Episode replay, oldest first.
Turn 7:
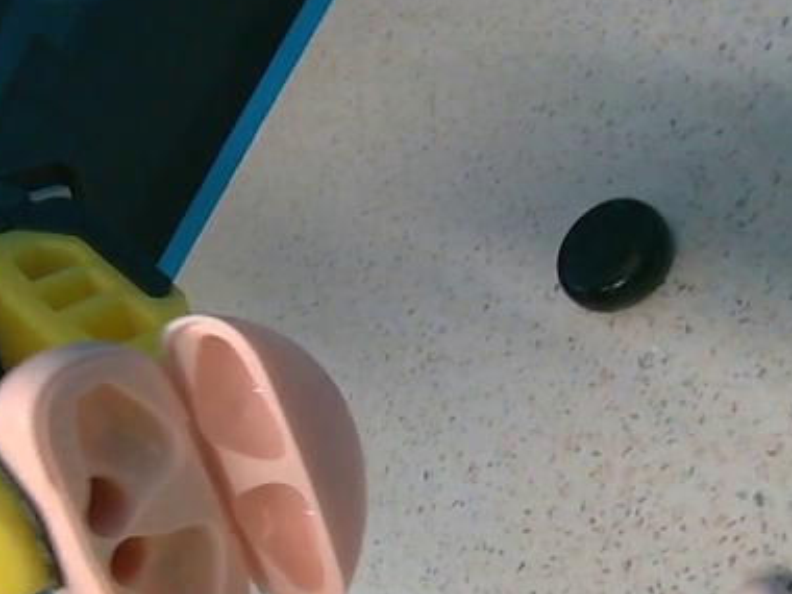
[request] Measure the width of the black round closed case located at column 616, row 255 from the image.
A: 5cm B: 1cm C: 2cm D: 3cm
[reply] A: 5cm
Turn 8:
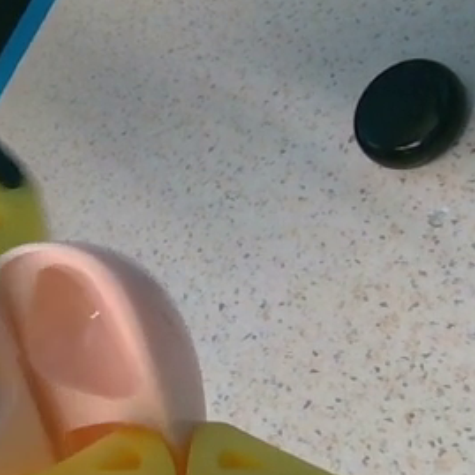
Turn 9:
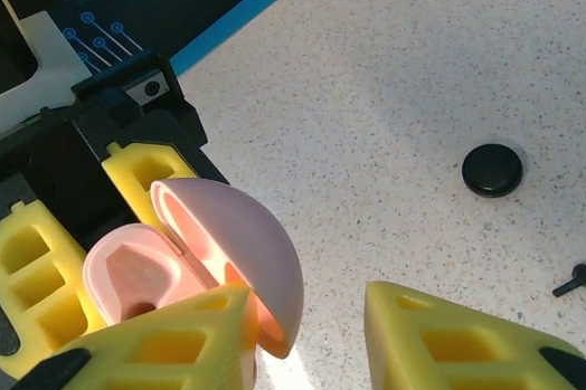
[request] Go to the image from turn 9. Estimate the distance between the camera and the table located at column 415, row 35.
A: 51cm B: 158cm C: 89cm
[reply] A: 51cm
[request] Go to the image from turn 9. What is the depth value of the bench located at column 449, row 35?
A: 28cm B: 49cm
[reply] B: 49cm
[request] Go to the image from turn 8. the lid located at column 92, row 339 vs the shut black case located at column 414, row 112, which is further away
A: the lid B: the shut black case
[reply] B: the shut black case
